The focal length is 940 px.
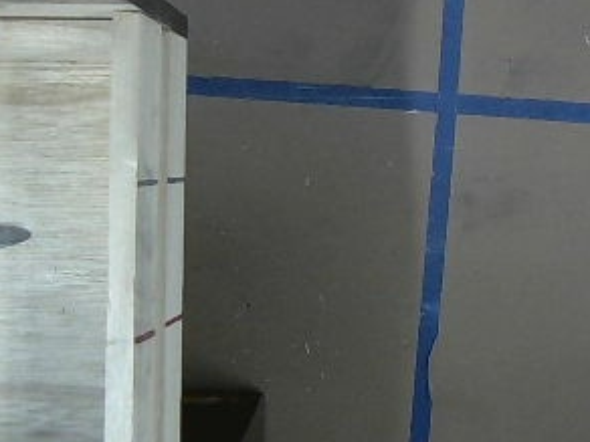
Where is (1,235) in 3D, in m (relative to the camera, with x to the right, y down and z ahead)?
(-0.108, 0.005, 0.370)

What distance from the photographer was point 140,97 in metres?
0.318

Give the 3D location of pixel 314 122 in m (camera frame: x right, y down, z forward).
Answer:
(0.009, -0.048, 0.461)

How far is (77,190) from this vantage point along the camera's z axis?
36.8 centimetres

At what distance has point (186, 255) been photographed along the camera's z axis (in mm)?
482

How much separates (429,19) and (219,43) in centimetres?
10.2

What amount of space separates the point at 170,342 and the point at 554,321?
0.202 meters

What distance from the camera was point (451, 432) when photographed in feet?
1.576

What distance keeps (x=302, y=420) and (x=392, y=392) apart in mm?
49

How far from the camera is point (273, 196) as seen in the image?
0.471 meters

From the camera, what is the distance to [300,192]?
468mm

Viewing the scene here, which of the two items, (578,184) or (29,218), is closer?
(29,218)

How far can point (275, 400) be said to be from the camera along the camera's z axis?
1.608 ft

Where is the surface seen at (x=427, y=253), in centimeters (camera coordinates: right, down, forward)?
(6.6, 1.6, 46.5)

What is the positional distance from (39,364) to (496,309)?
216 mm

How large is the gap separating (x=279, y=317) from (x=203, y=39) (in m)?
0.143

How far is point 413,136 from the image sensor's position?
0.455 meters

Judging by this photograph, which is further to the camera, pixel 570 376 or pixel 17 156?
pixel 570 376

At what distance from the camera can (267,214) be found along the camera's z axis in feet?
1.551

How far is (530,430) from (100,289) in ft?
0.768

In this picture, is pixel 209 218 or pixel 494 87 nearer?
pixel 494 87

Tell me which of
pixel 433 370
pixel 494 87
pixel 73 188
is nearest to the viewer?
pixel 73 188

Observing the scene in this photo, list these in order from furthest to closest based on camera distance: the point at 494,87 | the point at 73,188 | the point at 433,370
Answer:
1. the point at 433,370
2. the point at 494,87
3. the point at 73,188
